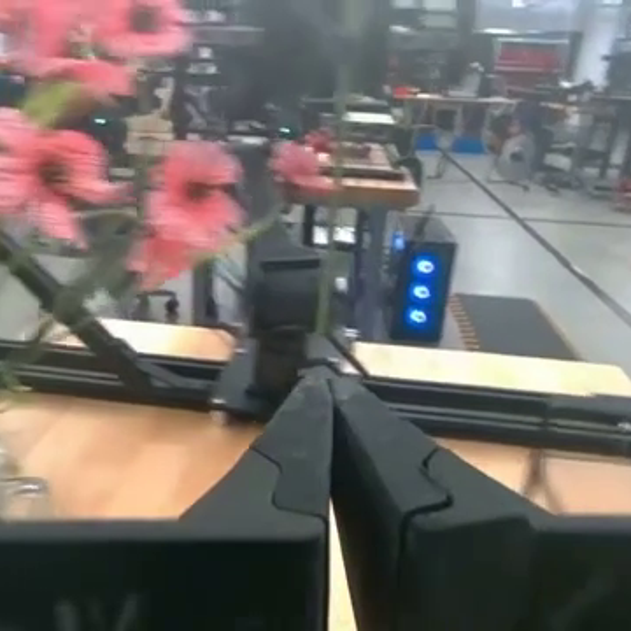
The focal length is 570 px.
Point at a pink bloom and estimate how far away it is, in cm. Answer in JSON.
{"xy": [134, 41], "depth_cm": 18.4}
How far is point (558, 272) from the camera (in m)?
3.42
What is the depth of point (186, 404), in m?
0.57
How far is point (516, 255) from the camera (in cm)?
372.1
